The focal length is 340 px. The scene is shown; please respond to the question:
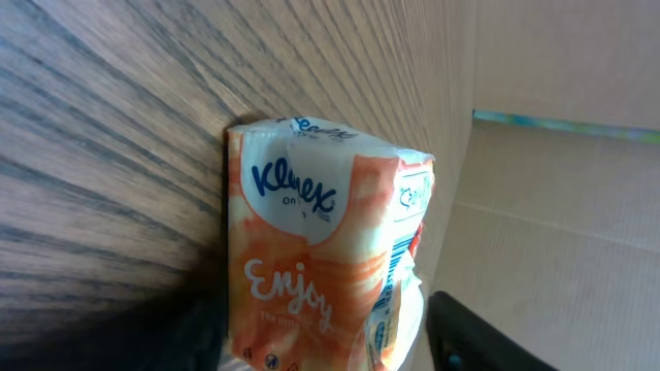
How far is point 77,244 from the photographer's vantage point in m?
0.063

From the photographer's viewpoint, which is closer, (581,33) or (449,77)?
(449,77)

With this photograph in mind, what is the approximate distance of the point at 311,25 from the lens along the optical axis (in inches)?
4.58

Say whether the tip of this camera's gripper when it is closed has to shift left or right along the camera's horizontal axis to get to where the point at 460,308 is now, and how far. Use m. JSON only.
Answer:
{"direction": "right", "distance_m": 0.032}

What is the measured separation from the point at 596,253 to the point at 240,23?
2.470 feet

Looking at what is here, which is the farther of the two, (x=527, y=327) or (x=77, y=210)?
(x=527, y=327)

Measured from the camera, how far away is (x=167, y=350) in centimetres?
6.3

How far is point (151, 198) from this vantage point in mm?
75

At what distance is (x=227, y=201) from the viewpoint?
0.097 meters

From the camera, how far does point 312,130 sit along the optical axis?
0.087 m

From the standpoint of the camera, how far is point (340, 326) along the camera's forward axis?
7.9cm

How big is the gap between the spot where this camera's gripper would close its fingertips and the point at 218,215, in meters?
0.040

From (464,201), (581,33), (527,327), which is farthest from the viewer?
(464,201)

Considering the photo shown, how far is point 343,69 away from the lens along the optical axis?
0.145 meters

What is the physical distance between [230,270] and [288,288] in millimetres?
21

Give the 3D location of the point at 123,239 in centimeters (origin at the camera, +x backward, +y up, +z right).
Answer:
(-7.1, -1.2, -4.4)

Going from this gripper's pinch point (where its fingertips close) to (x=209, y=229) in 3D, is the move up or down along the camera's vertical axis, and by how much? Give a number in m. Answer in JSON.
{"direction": "up", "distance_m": 0.022}

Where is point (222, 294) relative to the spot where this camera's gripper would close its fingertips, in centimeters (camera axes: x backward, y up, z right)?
(-0.9, 0.1, -3.2)

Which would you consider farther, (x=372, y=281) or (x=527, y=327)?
(x=527, y=327)

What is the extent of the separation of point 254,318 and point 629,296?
744mm

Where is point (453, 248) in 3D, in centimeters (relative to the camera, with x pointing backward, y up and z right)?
(-69.1, -13.4, 26.1)

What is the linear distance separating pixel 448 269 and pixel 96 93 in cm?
71.3

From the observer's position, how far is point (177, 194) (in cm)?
8.1

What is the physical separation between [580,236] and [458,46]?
0.476 metres

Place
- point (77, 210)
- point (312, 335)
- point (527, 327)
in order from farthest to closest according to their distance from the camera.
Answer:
point (527, 327) > point (312, 335) > point (77, 210)

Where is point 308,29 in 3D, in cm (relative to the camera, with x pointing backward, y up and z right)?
(-11.5, 5.4, -0.6)

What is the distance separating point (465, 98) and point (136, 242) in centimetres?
56.4
